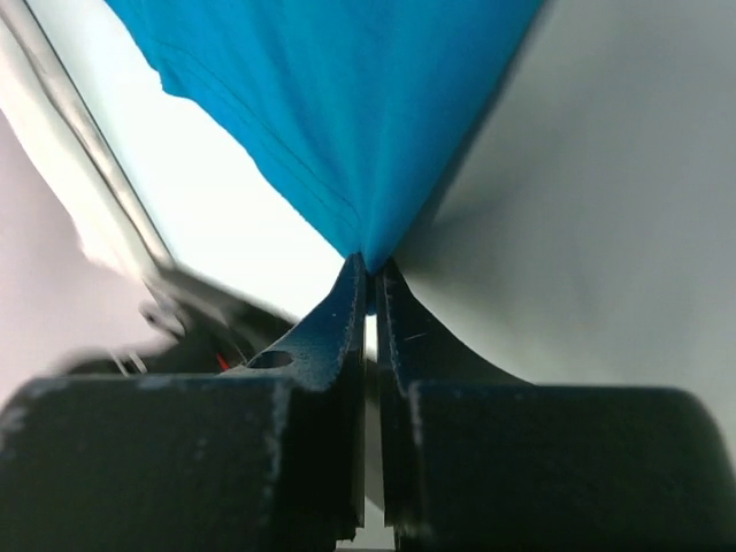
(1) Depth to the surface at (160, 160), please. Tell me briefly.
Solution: Roughly 0.297 m.
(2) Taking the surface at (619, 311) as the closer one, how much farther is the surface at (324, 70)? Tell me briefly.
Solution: That's about 0.024 m.
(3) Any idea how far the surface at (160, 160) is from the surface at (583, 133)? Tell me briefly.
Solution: Somewhere around 0.281 m.
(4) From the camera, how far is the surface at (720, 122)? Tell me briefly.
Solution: Depth: 0.075 m.
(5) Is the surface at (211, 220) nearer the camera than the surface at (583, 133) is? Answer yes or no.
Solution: no
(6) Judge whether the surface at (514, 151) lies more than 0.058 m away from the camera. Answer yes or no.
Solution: yes
